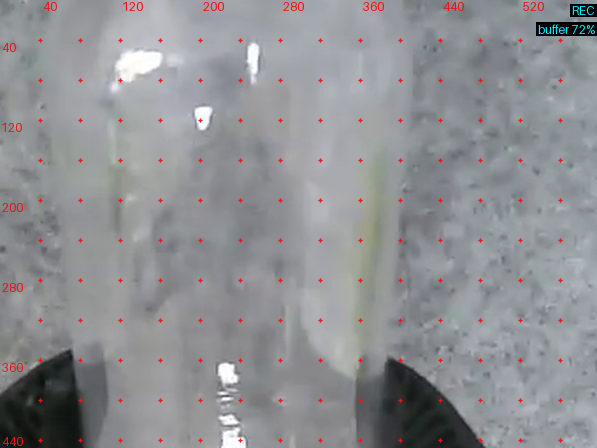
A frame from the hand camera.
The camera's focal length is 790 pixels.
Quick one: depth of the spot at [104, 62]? Roughly 12.3cm from the viewpoint.
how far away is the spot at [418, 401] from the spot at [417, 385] Somewhere around 0.4cm.
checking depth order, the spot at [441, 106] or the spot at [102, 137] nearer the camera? Closer: the spot at [102, 137]
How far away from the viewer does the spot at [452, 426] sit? 11.3cm, roughly.
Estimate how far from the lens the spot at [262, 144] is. The depth is 12.4cm.
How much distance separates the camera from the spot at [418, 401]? Roughly 12.0cm.
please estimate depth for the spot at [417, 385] It's 12.3cm away.
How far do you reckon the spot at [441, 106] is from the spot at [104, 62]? ~6.7cm
